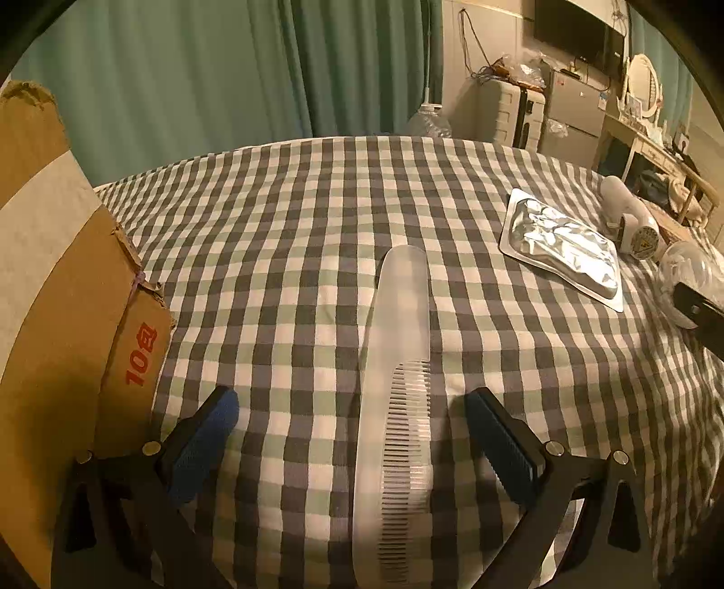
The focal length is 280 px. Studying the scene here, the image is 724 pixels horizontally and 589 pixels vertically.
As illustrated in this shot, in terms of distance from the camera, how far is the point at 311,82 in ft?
4.200

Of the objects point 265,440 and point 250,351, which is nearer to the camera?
point 265,440

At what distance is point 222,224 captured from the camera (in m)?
0.173

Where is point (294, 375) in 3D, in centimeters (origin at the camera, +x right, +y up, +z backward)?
(-2.2, -2.6, -10.9)

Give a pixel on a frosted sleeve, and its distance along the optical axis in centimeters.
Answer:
(398, 389), 10.4 centimeters

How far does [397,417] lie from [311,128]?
6.270 ft

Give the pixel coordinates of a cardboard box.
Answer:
(59,289)

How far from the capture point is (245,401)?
0.104 m

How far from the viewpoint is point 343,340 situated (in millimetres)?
118

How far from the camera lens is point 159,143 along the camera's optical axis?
1.811ft

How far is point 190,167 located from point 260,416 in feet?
0.850

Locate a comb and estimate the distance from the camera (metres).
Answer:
(407, 476), 0.084 metres

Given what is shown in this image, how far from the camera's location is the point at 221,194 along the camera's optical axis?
19.5cm

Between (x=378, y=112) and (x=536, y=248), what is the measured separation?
178.5 centimetres

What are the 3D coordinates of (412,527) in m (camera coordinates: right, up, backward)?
(0.021, -0.075, -0.073)

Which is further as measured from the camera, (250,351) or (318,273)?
(318,273)

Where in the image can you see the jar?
(683, 276)

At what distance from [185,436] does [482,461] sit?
4.02 inches

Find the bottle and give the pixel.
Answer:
[630,217]

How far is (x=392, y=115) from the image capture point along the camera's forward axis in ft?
4.679

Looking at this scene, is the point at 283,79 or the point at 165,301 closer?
the point at 165,301

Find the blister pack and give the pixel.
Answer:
[564, 249]

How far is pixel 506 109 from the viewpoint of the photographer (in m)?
0.918
